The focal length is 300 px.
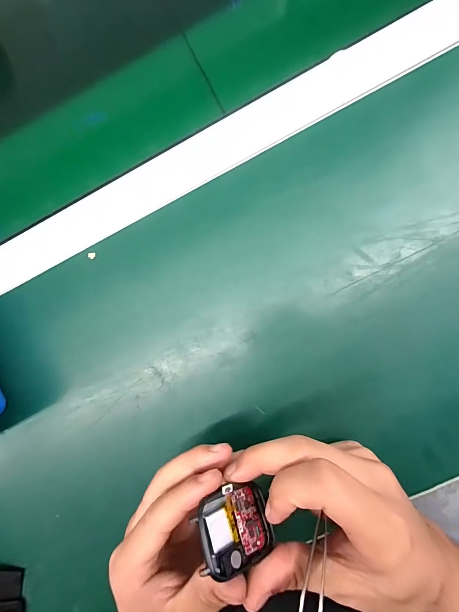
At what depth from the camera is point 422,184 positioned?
0.24m

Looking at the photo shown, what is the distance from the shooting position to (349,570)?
159mm

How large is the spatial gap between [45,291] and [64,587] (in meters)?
0.26

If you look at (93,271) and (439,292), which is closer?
(439,292)

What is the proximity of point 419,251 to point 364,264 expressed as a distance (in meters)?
0.04

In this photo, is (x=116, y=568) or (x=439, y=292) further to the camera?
(x=439, y=292)

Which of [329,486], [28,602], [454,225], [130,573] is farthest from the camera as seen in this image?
[28,602]

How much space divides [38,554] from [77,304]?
0.736ft

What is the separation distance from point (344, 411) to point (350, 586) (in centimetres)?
10.4

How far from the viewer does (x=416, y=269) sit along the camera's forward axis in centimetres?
23.7

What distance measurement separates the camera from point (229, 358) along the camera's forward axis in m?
0.25

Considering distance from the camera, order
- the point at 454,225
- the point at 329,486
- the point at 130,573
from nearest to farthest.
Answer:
the point at 329,486
the point at 130,573
the point at 454,225

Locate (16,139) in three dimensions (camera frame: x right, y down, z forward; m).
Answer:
(-0.210, -0.164, 0.295)

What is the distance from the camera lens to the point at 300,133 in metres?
0.26

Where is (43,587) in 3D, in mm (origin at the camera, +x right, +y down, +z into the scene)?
(-162, 245, 261)

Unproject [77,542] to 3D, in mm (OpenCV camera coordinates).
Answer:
(-135, 209, 266)

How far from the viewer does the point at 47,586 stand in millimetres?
260

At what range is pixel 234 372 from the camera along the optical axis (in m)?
0.25

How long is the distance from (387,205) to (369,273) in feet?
0.19

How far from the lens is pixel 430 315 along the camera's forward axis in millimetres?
241

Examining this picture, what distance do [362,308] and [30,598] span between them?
37.6cm

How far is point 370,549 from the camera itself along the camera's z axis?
14.2 cm

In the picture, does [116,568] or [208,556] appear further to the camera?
[116,568]
